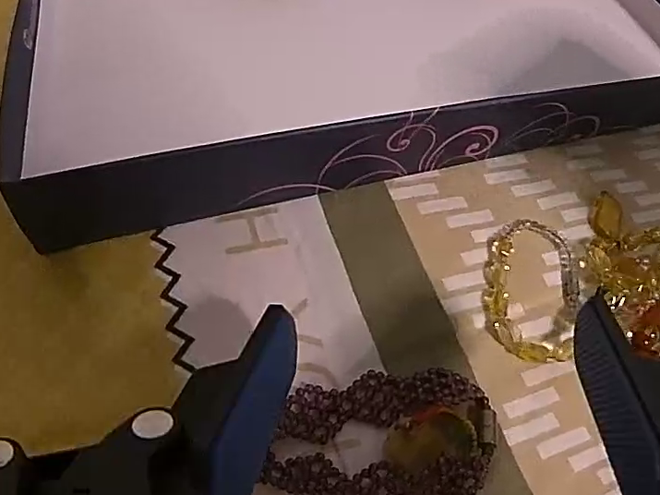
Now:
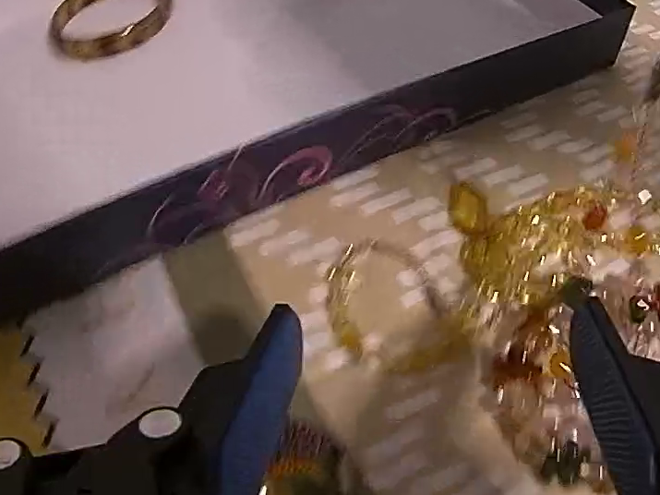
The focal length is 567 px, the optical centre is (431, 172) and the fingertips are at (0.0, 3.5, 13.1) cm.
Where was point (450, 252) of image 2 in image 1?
[584, 244]
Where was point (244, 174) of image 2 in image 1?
[428, 134]
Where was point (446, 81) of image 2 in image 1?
[598, 93]
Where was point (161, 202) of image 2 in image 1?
[348, 144]
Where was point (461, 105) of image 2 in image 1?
[604, 116]
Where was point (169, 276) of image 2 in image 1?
[325, 217]
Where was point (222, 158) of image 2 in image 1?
[406, 116]
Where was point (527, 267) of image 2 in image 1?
[648, 271]
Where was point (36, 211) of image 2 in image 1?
[189, 126]
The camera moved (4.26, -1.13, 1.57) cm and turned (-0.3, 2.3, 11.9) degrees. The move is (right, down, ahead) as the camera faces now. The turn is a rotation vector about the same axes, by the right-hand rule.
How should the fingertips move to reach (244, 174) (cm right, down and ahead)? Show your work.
Match in image 1: (428, 134)
Lens distortion: small
With the camera's turn undone = (428, 134) rotated by (0.3, -2.3, -11.9) degrees = (397, 135)
Parallax in x = 397 - 244 = 153 px
Pixels from centre = 397 - 431 = -34 px
Depth = (focal length * move right - pixels from centre * move ahead) / parallax = (567 * 4.26 - (-34) * 1.57) / 153 = (2415.42 - (-53.38)) / 153 = 2468.8 / 153 = 16.1 cm
Right of the camera ≈ -5.5 cm
Down from the camera ≈ 0.0 cm
Offset = (right, down, depth) - fingertips = (-5.5, 0.0, 16.1) - (0.0, 3.5, 13.1) = (-5.5, -3.5, 3.0) cm
If I closed now, would that point be between the fingertips? no
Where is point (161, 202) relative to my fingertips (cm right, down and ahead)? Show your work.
Match in image 1: (348, 144)
Lens distortion: too large to triangulate
Depth ≈ 14.1 cm
Right of the camera ≈ -7.3 cm
Down from the camera ≈ 0.8 cm
Offset = (right, down, depth) - fingertips = (-7.3, 0.8, 14.1) - (0.0, 3.5, 13.1) = (-7.3, -2.7, 1.0) cm
If I closed now, would that point be between the fingertips? no
